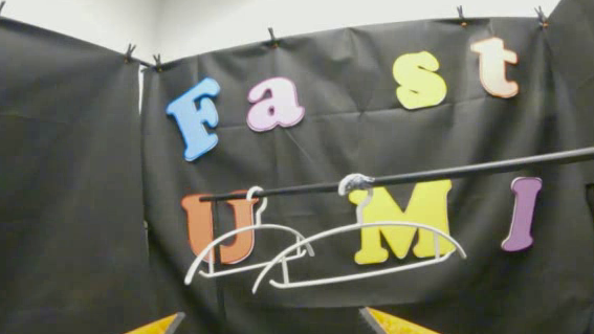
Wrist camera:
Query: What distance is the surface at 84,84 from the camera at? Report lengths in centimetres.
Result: ~105.6 centimetres
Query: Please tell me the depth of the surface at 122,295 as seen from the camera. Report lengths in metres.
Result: ~1.003 metres
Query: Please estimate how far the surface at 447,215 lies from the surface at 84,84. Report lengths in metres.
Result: ~1.362 metres
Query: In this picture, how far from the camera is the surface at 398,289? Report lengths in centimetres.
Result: ~96.0 centimetres
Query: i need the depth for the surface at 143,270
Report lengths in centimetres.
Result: ~111.6 centimetres
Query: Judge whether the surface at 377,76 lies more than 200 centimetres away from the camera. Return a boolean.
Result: false
